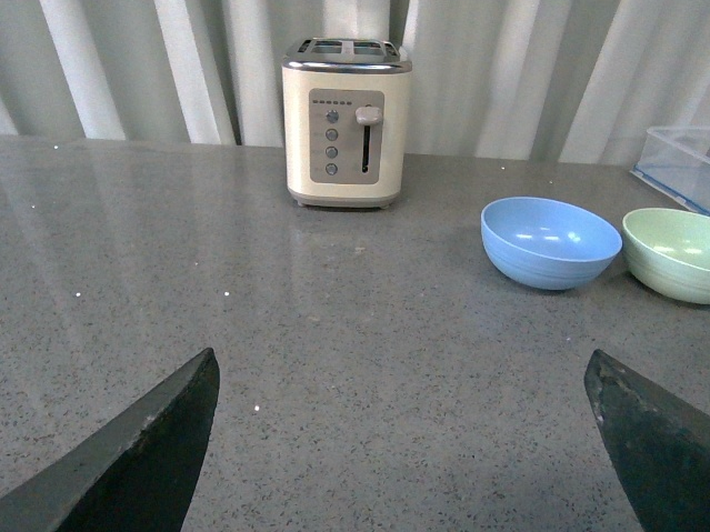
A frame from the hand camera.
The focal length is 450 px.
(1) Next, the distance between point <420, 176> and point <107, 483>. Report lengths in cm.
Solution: 70.5 centimeters
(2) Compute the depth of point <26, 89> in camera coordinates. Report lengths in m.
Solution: 0.781 meters
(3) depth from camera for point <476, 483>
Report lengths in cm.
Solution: 26.7 centimeters
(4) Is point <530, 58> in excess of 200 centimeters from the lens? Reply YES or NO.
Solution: NO
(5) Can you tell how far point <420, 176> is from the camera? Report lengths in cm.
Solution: 72.9 centimeters
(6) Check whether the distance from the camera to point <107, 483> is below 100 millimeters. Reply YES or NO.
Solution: YES
